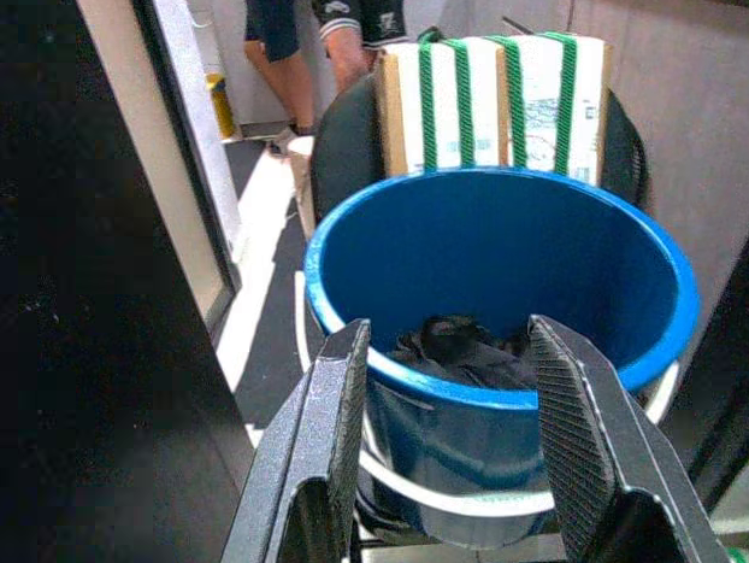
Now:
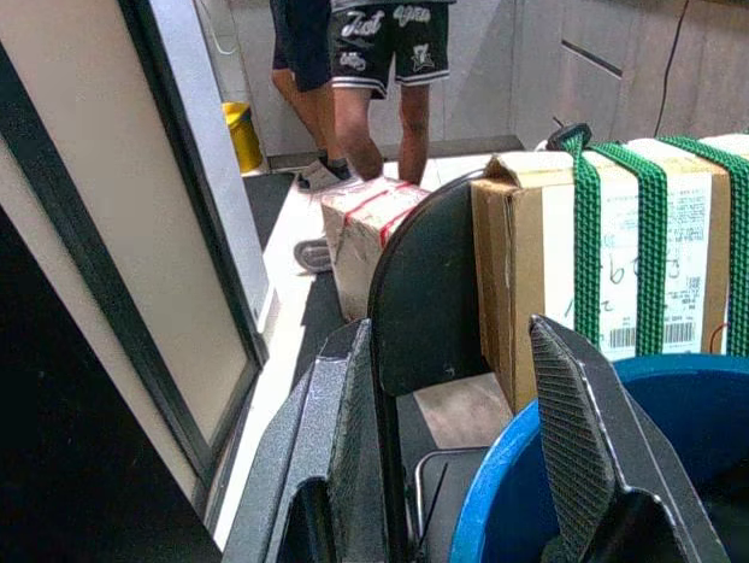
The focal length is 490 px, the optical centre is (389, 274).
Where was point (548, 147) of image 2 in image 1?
[415, 44]
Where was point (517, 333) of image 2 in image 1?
[388, 144]
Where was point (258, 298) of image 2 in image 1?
[233, 234]
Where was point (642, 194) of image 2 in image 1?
[456, 59]
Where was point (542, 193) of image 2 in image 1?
[398, 57]
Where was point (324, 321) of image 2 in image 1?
[292, 254]
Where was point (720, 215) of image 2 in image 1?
[501, 73]
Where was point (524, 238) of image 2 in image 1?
[389, 85]
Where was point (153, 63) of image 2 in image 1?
[145, 20]
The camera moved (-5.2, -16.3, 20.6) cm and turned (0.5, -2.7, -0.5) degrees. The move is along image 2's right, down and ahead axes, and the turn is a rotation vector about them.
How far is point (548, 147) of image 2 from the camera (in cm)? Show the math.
Same point in image 1: (415, 44)
Lens distortion: small
Corrected for the turn = (415, 44) rotated by (-0.5, 2.7, 0.5) degrees = (440, 49)
Disparity in x = 440 - 548 = -108 px
Pixels from centre = 440 - 389 = 51 px
Depth = (focal length × move right - pixels from centre × move ahead) / disparity = (490 × (-5.2) - 51 × 20.6) / (-108) = (-2548 - 1050.6) / (-108) = -3598.6 / (-108) = 33.3 cm
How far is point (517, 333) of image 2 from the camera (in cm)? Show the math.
Same point in image 1: (388, 144)
Lens distortion: small
Corrected for the turn = (388, 144) rotated by (-0.5, 2.7, 0.5) degrees = (412, 149)
Disparity in y = 149 - 333 = -184 px
Pixels from centre = 149 - 274 = -125 px
Depth = (focal length × move down - pixels from centre × move ahead) / disparity = (490 × (-16.3) - (-125) × 20.6) / (-184) = (-7987 - (-2575)) / (-184) = -5412 / (-184) = 29.4 cm
